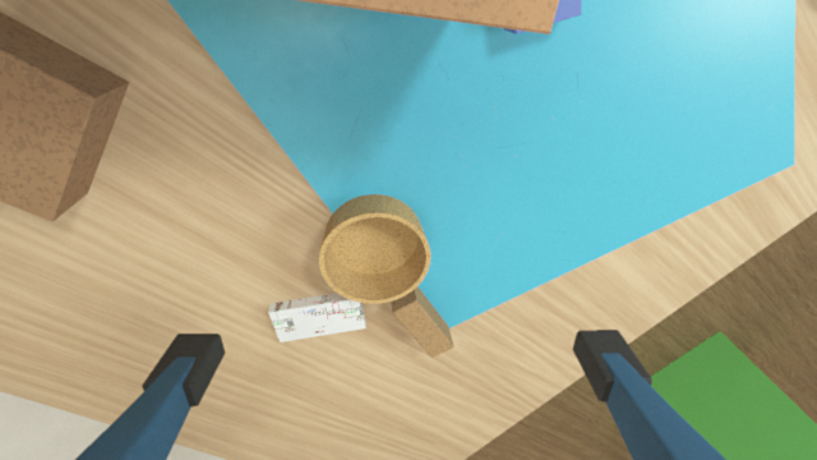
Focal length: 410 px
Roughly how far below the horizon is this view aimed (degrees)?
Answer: 58 degrees
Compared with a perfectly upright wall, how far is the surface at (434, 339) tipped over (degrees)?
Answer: 90 degrees
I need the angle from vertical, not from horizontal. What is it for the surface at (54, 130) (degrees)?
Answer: 90 degrees
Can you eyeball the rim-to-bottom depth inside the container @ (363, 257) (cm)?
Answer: 3.0 cm
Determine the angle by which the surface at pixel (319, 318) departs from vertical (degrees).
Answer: 90 degrees
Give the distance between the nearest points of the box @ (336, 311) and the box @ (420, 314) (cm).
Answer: 2.6 cm
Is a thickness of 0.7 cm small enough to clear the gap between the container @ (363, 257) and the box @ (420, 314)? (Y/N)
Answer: Y
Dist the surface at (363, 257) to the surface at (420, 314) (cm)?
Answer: 6.6 cm
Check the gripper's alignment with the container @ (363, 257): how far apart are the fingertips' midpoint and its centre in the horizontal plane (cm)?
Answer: 9.6 cm
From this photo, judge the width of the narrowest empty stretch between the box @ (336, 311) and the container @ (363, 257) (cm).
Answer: 1.6 cm
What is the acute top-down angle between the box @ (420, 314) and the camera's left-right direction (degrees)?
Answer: 60 degrees
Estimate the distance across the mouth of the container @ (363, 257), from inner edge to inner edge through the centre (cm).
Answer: 7.3 cm
